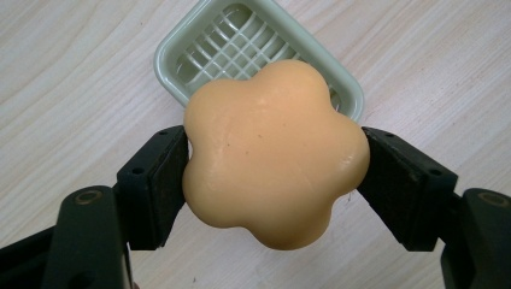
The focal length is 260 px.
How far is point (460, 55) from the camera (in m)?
0.192
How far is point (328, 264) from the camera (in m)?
0.197
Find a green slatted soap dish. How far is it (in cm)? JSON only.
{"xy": [235, 34], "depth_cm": 17.6}
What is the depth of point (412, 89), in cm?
19.3
